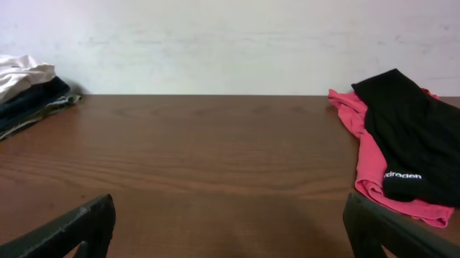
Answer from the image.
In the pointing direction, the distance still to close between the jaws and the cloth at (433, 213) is 13.4 centimeters.
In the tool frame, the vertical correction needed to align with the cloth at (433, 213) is 13.3 centimeters down.
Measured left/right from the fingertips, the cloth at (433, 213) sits 24.0 centimeters right.
